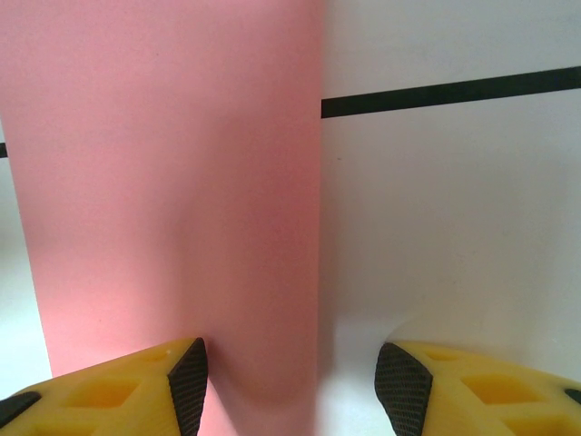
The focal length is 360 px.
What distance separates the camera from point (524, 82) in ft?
0.220

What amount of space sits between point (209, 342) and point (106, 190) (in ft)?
0.159

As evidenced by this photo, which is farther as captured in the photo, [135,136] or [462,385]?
[135,136]

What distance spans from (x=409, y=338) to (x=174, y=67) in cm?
8.3

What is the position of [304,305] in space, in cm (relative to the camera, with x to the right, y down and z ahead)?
(0.4, 2.0, 8.8)

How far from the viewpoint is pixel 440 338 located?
83 millimetres

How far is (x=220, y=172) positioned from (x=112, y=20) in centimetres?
4.2

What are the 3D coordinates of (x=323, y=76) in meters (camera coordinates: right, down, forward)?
(0.007, -0.030, 0.074)

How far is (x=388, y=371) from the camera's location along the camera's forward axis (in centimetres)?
8.8

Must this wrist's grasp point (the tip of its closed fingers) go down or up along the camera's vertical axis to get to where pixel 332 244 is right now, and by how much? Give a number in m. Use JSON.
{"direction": "up", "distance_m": 0.029}

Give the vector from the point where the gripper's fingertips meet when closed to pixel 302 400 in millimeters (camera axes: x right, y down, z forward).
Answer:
(1, 13, 2)

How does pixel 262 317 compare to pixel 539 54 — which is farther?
pixel 262 317

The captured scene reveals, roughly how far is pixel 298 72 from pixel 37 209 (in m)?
0.081

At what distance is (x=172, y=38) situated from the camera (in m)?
0.078

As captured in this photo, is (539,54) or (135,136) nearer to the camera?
(539,54)

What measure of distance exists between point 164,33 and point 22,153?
0.052m

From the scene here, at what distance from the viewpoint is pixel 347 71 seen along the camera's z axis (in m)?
0.073

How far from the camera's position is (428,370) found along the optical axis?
7.0cm

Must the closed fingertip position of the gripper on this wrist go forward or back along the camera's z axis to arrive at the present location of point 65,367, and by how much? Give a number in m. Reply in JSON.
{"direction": "forward", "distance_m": 0.019}

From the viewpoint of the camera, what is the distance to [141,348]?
0.338ft

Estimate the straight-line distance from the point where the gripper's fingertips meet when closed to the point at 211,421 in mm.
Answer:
36

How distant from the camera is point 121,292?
0.327ft

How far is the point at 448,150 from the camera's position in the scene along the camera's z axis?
2.86 inches

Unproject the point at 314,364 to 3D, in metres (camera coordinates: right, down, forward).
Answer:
(0.006, 0.037, 0.092)

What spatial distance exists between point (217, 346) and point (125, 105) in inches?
2.57
